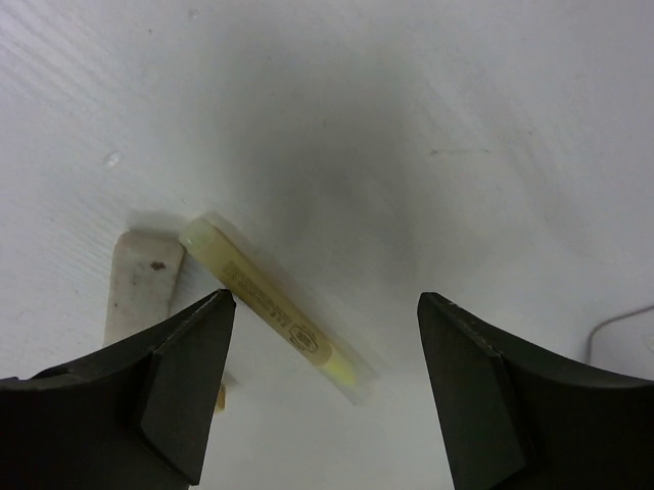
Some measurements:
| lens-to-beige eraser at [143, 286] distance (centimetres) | 13.3 |
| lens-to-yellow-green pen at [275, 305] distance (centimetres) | 15.2 |
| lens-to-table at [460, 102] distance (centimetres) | 11.7 |
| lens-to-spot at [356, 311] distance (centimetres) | 16.6 |
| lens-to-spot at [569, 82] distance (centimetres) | 11.7 |
